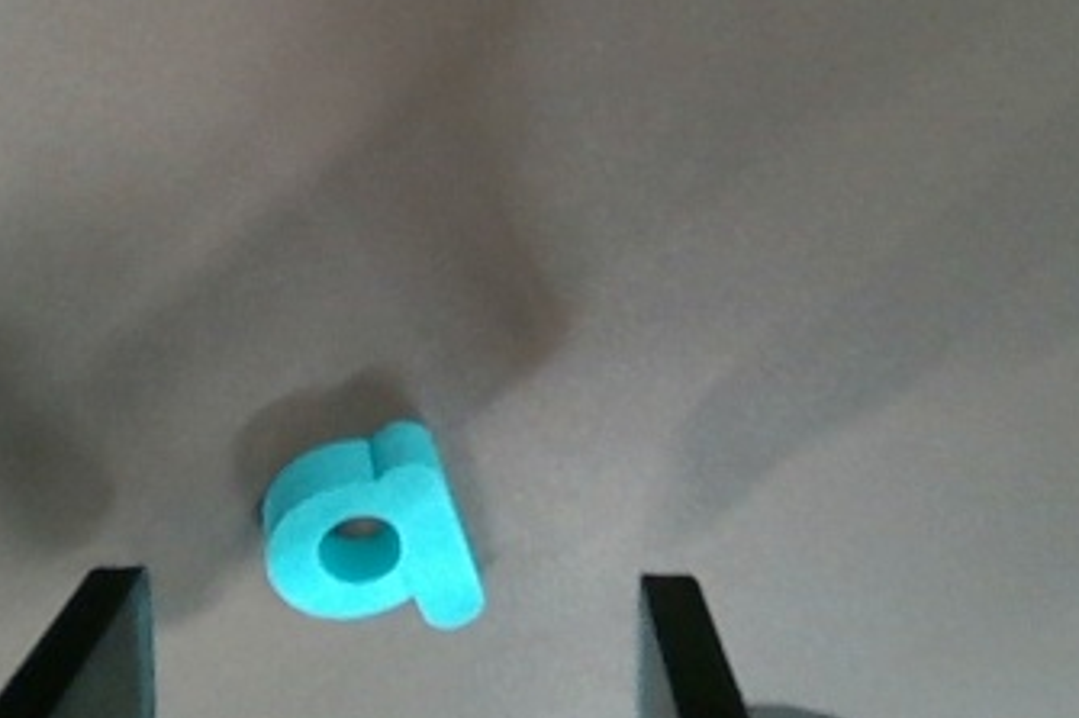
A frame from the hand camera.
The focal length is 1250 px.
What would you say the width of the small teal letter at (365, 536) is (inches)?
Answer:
1.0 in.
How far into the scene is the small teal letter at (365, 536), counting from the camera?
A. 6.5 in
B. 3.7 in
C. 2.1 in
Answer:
A
